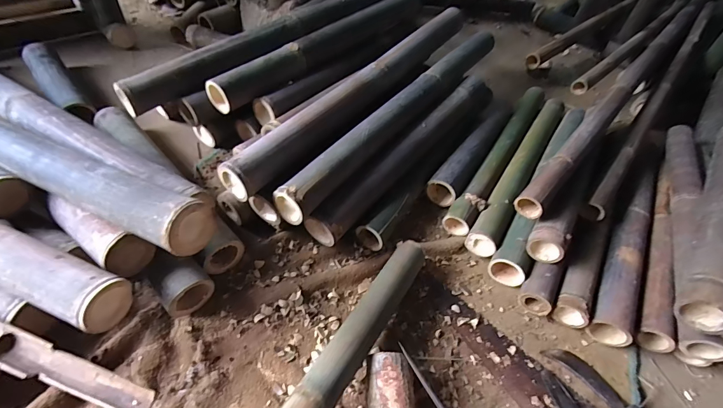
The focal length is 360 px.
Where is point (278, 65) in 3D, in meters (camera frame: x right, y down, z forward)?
(-0.186, -0.308, 0.797)

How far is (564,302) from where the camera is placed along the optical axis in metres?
0.631

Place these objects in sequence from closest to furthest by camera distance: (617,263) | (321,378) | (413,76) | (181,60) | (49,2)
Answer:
1. (321,378)
2. (617,263)
3. (181,60)
4. (413,76)
5. (49,2)

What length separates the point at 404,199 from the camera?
0.744 meters

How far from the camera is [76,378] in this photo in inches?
18.27

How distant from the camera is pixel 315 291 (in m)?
0.648

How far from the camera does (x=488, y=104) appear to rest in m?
0.998

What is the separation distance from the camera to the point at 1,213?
0.572 m

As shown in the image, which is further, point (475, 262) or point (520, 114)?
point (520, 114)

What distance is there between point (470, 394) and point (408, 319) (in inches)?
5.85

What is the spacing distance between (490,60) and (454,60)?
1.635 feet

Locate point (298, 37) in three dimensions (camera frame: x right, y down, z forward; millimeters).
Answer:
(-151, -400, 861)

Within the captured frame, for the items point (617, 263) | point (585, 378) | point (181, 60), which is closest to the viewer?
point (585, 378)

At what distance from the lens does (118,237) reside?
1.724ft

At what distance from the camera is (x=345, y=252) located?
2.320 feet

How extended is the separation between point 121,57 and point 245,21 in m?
0.388

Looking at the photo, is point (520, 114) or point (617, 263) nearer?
point (617, 263)

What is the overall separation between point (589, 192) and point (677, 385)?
0.366 metres

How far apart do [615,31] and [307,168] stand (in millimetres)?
1444

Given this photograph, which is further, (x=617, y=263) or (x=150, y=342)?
(x=617, y=263)

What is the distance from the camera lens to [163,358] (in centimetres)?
54.9

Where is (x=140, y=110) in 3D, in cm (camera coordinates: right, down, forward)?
(-44.6, -18.9, 72.1)

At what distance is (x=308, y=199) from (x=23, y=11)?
4.114 ft
